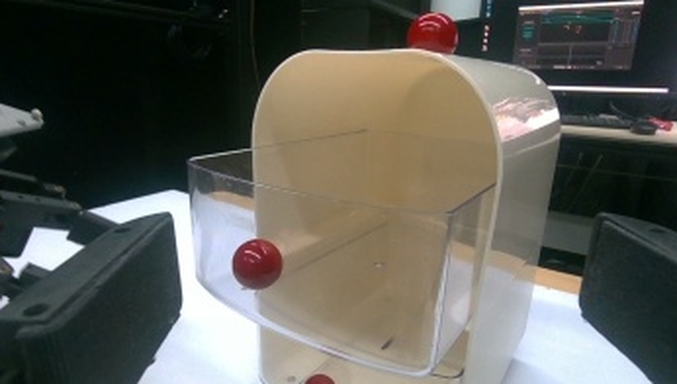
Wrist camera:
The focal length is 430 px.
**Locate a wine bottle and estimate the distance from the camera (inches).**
I can't spot any wine bottle.

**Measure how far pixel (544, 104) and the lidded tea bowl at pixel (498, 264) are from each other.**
There isn't a lidded tea bowl in this view.

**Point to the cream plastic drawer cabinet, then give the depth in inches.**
(505, 161), 6 inches

